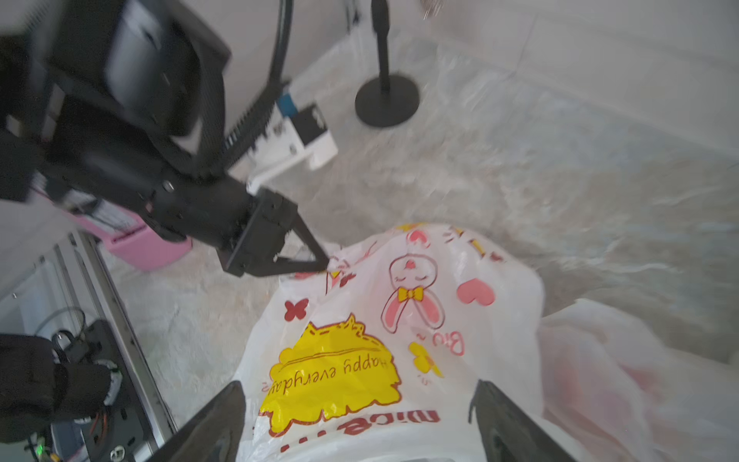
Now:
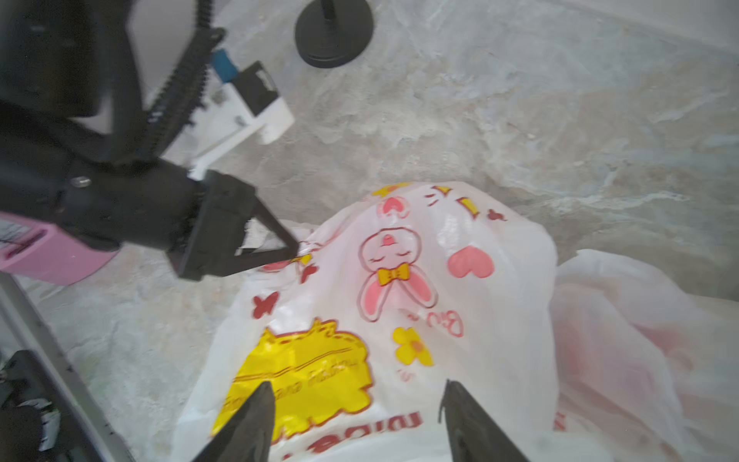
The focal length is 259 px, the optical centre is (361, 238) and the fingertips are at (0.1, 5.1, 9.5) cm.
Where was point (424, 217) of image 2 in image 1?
[441, 250]
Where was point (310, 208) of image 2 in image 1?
[352, 236]
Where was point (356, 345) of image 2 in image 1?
[382, 348]
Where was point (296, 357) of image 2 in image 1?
[334, 346]
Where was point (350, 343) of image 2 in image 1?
[376, 345]
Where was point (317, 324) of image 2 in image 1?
[352, 321]
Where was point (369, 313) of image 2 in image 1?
[388, 325]
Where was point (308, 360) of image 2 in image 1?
[345, 349]
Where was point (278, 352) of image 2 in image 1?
[318, 341]
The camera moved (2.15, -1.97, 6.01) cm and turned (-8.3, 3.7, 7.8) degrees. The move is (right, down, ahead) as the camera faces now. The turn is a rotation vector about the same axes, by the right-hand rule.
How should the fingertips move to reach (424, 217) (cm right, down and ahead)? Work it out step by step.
In image 1: (441, 250)
Lens distortion: small, but non-square pixels can throw off triangulation
Depth ≈ 20.3 cm
Right of the camera ≈ 4.9 cm
Down from the camera ≈ -1.5 cm
Offset = (right, down, depth) - fingertips = (4.9, -1.5, 20.3) - (0.1, 5.1, 9.5) = (4.8, -6.6, 10.8) cm
Is that point where the fingertips would close? no
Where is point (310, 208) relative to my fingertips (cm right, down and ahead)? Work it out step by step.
In image 1: (352, 236)
Lens distortion: small
Corrected for the turn = (352, 236) rotated by (8.3, -3.7, -7.8) degrees = (332, 201)
Parallax in x = 332 - 310 = 22 px
Pixels from centre = 332 - 361 = -29 px
Depth = (focal length * move right - pixels from centre * move ahead) / parallax = (259 * 2.15 - (-29) * 6.01) / 22 = (556.85 - (-174.29)) / 22 = 731.14 / 22 = 33.2 cm
Right of the camera ≈ -6.5 cm
Down from the camera ≈ -3.5 cm
Offset = (right, down, depth) - fingertips = (-6.5, -3.5, 33.2) - (0.1, 5.1, 9.5) = (-6.6, -8.6, 23.7) cm
Is that point where the fingertips would close? no
